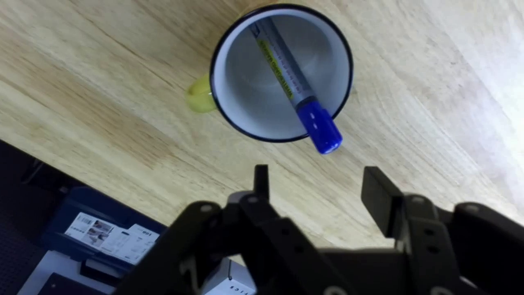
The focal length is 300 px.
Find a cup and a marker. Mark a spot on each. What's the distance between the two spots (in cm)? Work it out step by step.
Cup: at (239, 89), depth: about 25.1 cm
Marker: at (315, 118), depth: about 19.5 cm
Gap in the image plane: about 6.2 cm
Depth gap = 25.1 - 19.5 = 5.6 cm
Straight-line distance = sqrt(gap in the image plane^2 + depth gap^2) = sqrt(6.2^2 + 5.6^2) = 8.4 cm
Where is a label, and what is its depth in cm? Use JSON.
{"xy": [124, 243], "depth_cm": 75.1}
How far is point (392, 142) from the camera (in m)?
0.333
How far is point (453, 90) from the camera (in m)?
0.300
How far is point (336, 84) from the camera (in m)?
0.212
